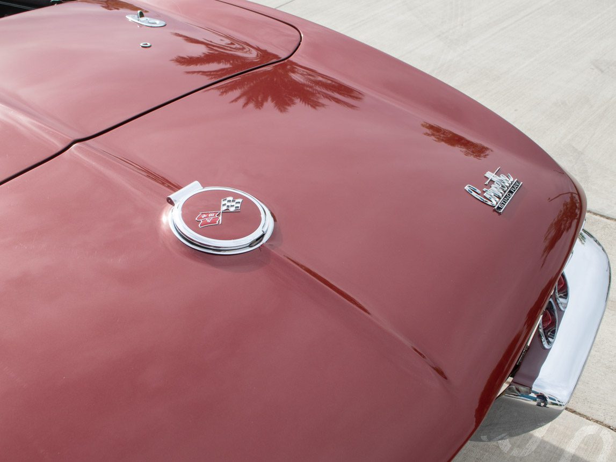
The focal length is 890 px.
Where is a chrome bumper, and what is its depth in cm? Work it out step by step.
Pixel: (561, 355)
Edge pixels: (507, 437), (606, 253)
Apparent span = sqrt((606 - 507)**2 + (437 - 253)**2) = 209 px
Actual span ~ 43.5 cm
Distance = focal length * actual span / apparent span = 890 * 43.5 / 209 = 185.2 cm
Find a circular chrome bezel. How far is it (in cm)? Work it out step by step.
Pixel: (217, 243)
Edge pixels: (170, 225), (272, 230)
Apparent span = sqrt((272 - 170)**2 + (230 - 225)**2) = 102 px
Actual span ~ 18.0 cm
Distance = focal length * actual span / apparent span = 890 * 18.0 / 102 = 157.1 cm
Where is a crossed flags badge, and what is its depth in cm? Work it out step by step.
Pixel: (218, 214)
Edge pixels: (199, 223), (243, 199)
Apparent span = sqrt((243 - 199)**2 + (223 - 199)**2) = 50 px
Actual span ~ 9.0 cm
Distance = focal length * actual span / apparent span = 890 * 9.0 / 50 = 160.2 cm
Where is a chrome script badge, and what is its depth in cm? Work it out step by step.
Pixel: (495, 190)
Edge pixels: (469, 193), (521, 185)
Apparent span = sqrt((521 - 469)**2 + (193 - 185)**2) = 53 px
Actual span ~ 11.2 cm
Distance = focal length * actual span / apparent span = 890 * 11.2 / 53 = 188.1 cm
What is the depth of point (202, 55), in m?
2.080
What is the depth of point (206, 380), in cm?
141.2
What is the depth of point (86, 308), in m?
1.455
